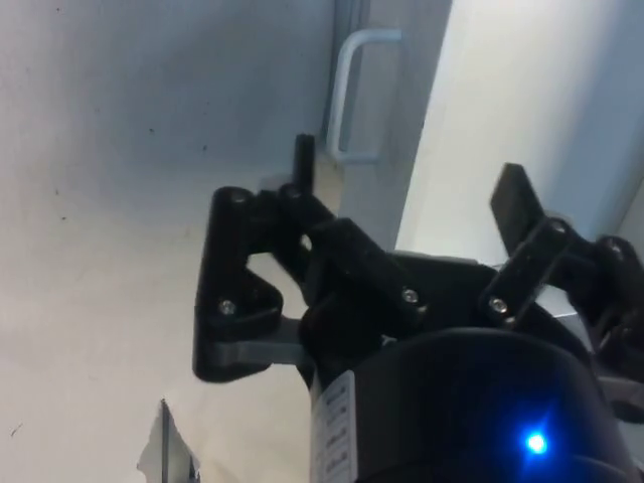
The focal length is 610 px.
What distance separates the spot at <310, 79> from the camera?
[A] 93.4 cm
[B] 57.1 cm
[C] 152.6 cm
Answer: [B]
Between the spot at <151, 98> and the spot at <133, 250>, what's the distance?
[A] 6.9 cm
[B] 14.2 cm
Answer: [B]
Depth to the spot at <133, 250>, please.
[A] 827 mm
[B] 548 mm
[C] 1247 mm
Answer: [B]
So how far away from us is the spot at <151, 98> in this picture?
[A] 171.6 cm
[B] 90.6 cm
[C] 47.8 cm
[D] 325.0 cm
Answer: [C]
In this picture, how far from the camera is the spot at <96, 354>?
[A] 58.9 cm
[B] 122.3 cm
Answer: [A]
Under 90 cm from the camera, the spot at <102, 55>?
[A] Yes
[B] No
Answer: [A]
